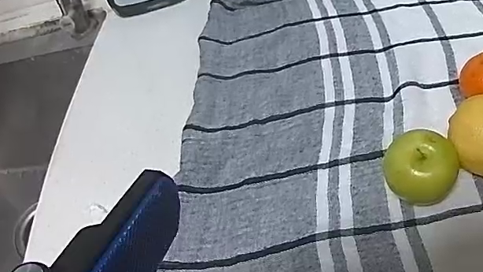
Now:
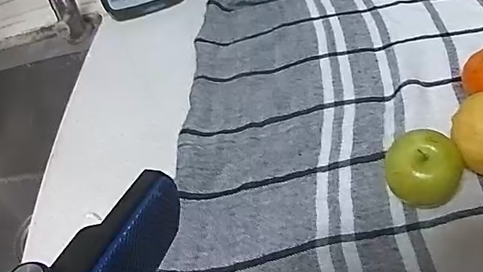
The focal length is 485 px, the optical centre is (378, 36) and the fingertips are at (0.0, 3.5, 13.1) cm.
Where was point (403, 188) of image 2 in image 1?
[402, 185]
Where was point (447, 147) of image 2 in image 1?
[445, 147]
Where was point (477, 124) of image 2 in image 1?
[474, 126]
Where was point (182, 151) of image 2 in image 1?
[186, 146]
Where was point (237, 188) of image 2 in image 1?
[240, 183]
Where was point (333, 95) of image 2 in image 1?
[334, 95]
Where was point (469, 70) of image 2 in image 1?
[466, 73]
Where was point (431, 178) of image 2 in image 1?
[429, 177]
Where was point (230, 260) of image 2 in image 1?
[233, 252]
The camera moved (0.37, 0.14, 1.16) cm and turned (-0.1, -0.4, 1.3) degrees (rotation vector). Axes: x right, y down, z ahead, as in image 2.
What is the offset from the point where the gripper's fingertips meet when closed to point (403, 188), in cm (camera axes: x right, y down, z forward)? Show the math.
Same point in image 1: (402, 185)
Lens distortion: small
Without the rotation = (402, 185) rotated by (0.1, 0.4, -1.3) degrees = (409, 184)
Disparity in x = 409 − 403 = 6 px, too small to triangulate
Depth by eye ≈ 27.3 cm
Right of the camera ≈ 1.5 cm
Down from the camera ≈ 8.8 cm
Offset = (right, down, depth) − fingertips = (1.5, 8.8, 27.3) − (0.0, 3.5, 13.1) = (1.5, 5.3, 14.2) cm
Between the fingers? no
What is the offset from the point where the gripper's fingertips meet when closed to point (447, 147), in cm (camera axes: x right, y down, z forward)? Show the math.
Same point in image 1: (445, 147)
Lens distortion: small
Without the rotation = (445, 147) rotated by (0.1, 0.4, -1.3) degrees = (451, 145)
Disparity in x = 451 − 447 = 4 px, too small to triangulate
Depth by eye ≈ 28.1 cm
Right of the camera ≈ 4.1 cm
Down from the camera ≈ 6.6 cm
Offset = (right, down, depth) − fingertips = (4.1, 6.6, 28.1) − (0.0, 3.5, 13.1) = (4.1, 3.1, 15.0) cm
Between the fingers? no
